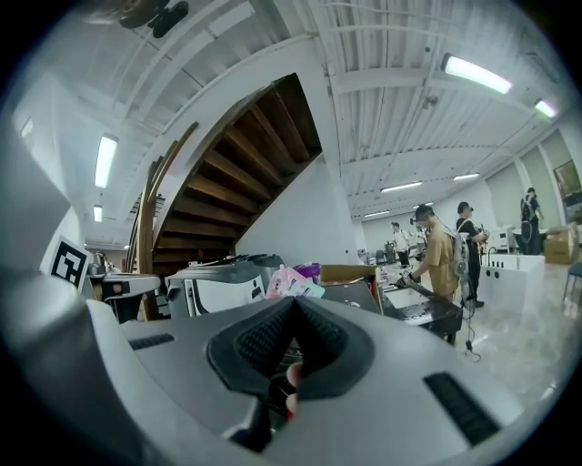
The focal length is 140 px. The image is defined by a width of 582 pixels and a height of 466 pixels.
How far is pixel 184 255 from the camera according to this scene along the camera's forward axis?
1615mm

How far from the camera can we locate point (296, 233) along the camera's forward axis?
6.350 feet

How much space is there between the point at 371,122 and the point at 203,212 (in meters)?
2.40

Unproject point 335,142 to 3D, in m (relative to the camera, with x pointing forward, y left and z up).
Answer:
(1.529, -0.509, 1.107)

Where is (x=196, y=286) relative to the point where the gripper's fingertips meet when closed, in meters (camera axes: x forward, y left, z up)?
(0.592, 0.586, -0.287)

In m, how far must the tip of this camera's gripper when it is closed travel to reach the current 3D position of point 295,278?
0.57

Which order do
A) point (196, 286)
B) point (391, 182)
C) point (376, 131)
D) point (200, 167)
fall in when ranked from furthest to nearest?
point (391, 182), point (376, 131), point (200, 167), point (196, 286)

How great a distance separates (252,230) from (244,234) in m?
0.17

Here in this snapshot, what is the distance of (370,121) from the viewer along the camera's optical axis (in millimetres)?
1410

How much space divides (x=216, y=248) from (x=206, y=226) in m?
0.53

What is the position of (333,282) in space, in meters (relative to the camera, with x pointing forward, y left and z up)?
(1.244, -0.369, -0.502)

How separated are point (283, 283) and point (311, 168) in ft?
5.86

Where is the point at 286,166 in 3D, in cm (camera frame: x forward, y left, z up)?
(173.6, 10.4, 85.5)

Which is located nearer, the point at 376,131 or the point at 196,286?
the point at 196,286

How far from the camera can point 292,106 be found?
114.5cm

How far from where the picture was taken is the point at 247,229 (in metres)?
2.15

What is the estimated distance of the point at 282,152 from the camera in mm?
1461

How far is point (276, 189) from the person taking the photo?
2.01 m

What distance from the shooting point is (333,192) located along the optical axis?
6.121ft

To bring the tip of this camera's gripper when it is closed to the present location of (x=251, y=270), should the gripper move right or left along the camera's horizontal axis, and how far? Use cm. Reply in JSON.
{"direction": "left", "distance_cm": 30.3}

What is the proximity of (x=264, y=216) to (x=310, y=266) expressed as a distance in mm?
1522

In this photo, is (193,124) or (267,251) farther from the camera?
(267,251)

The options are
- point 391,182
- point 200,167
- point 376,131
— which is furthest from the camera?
point 391,182

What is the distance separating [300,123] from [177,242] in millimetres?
2060

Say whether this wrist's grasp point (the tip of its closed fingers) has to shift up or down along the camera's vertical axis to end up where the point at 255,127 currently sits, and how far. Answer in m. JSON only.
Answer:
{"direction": "up", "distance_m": 0.984}

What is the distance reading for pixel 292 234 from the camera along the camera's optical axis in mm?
1951

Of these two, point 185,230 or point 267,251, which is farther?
point 267,251
